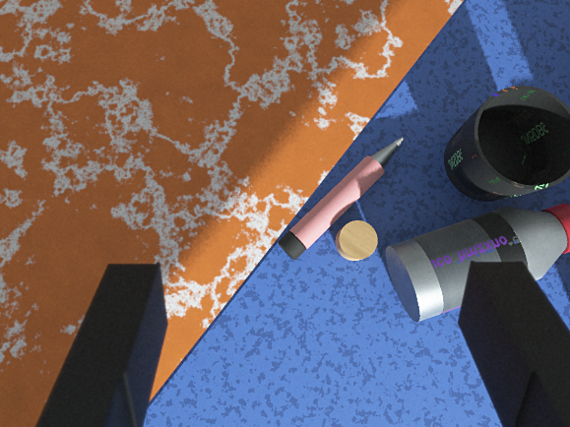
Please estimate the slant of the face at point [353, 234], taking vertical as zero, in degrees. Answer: 90
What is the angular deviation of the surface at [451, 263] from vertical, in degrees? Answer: 82
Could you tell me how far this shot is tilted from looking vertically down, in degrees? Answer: 8
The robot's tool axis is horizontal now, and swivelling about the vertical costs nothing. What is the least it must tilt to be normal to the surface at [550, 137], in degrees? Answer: 3
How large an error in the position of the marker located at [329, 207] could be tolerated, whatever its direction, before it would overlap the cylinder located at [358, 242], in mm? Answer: 6
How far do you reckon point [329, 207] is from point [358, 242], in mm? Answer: 30
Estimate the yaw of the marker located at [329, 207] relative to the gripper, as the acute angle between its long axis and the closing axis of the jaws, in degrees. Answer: 43
